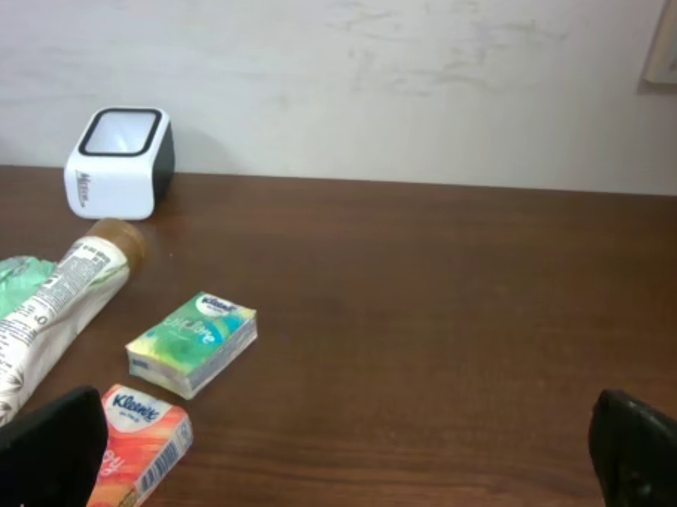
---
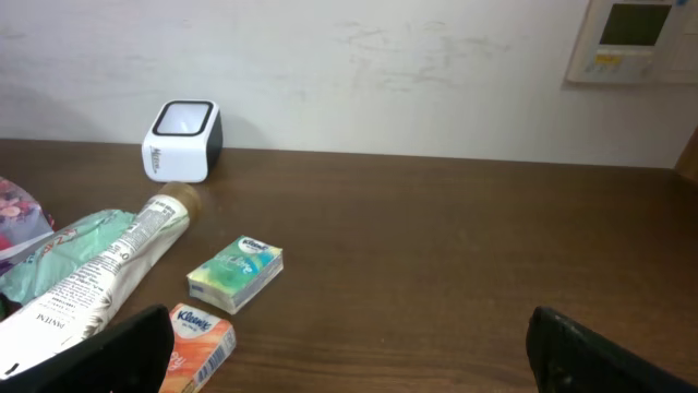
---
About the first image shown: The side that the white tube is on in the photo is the left.
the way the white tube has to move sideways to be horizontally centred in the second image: right.
